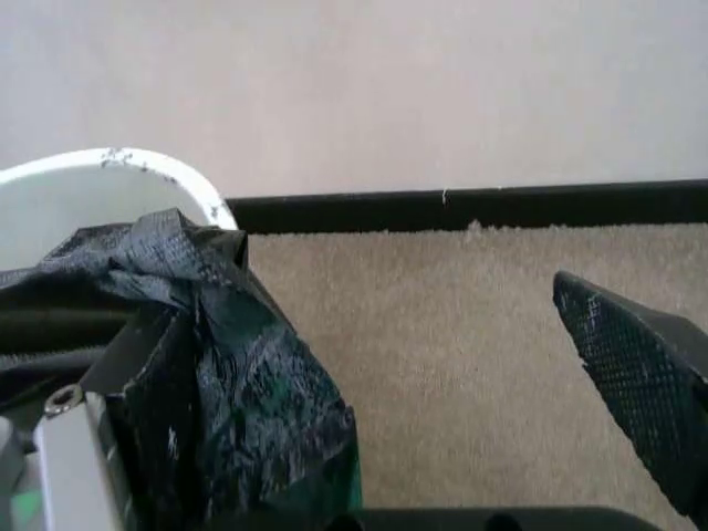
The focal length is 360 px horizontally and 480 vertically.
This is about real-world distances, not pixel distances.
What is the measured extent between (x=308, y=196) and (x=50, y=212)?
14.57 inches

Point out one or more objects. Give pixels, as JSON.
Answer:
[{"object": "bag", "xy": [210, 377]}]

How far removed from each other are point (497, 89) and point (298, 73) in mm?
241

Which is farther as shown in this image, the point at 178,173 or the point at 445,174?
the point at 445,174

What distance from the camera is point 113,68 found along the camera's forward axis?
46.2cm

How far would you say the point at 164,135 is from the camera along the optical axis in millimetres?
511

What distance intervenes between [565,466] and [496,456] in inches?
2.58

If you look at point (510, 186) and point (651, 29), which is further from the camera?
point (510, 186)

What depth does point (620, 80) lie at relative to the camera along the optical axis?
397 mm

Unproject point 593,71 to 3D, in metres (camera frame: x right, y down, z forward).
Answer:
(0.274, -0.163, 0.395)

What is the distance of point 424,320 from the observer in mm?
458

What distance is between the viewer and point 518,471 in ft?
1.149

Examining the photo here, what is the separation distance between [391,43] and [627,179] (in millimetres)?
344

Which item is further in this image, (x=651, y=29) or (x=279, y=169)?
(x=279, y=169)

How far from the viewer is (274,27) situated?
0.416 m

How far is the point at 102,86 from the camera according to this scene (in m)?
0.477

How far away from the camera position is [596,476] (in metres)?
0.340

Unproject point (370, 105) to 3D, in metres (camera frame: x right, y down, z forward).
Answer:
(0.028, -0.153, 0.455)
